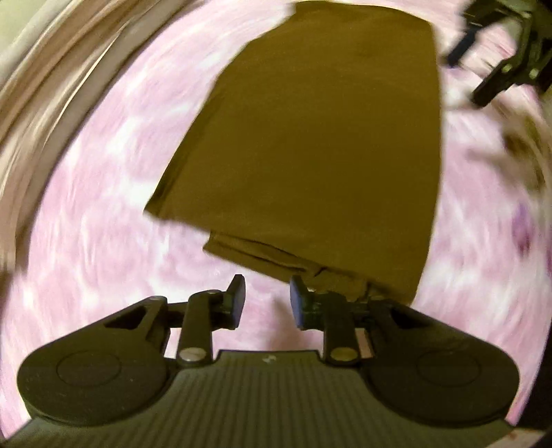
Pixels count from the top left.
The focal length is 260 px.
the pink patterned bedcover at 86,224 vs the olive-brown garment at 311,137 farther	The pink patterned bedcover
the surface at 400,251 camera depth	20 cm
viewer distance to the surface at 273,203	25 cm
